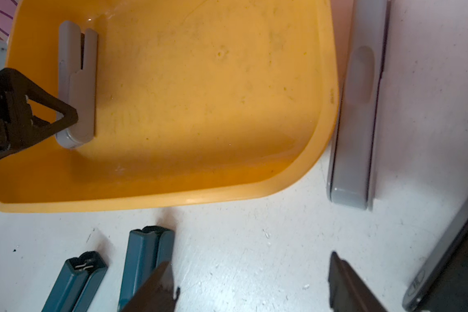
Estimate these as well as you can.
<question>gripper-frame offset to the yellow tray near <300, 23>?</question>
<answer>0.034 m to the right, then 0.052 m up, then 0.181 m forward</answer>
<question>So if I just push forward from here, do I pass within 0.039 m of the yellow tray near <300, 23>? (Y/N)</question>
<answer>N</answer>
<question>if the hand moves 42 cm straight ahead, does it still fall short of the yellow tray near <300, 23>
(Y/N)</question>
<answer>N</answer>
